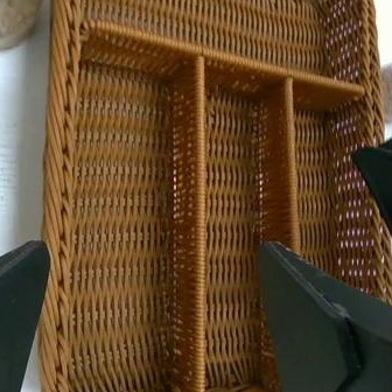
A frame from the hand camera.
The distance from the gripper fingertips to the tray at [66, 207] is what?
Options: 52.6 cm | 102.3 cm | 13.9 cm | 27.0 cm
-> 13.9 cm
